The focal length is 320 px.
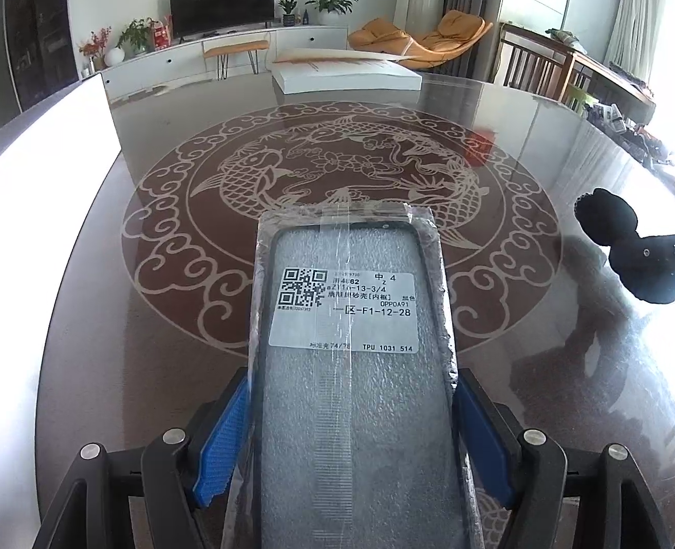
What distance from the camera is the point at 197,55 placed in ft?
6.52

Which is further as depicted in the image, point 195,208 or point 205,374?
point 195,208

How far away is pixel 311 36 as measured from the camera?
7.026ft

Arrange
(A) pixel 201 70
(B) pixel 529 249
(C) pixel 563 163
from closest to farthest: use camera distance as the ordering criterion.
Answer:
(B) pixel 529 249
(C) pixel 563 163
(A) pixel 201 70

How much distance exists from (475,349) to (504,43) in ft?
8.59

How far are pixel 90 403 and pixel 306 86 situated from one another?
419mm

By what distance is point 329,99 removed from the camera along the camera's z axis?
0.36 metres

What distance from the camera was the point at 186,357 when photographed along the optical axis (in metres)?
0.14

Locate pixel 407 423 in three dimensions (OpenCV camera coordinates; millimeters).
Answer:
(24, 53, 101)

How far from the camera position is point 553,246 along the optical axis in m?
0.20

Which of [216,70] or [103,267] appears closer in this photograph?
[103,267]

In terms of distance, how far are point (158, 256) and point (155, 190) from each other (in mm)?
84

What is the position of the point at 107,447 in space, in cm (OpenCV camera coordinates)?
(-10.9, 7.8, 10.2)

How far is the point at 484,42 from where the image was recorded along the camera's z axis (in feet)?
5.87

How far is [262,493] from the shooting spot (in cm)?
8.9

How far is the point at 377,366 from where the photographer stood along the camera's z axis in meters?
0.11

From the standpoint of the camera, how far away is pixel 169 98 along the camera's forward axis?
40.4 centimetres

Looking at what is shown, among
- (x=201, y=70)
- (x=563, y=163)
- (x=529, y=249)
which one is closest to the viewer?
(x=529, y=249)

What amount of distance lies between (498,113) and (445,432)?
18.56 inches

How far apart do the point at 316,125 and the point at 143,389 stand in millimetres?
284

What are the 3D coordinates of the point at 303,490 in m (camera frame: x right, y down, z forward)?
(-0.012, 0.073, 0.090)

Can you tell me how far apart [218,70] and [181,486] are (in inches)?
114.50

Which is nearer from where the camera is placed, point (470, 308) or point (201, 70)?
point (470, 308)
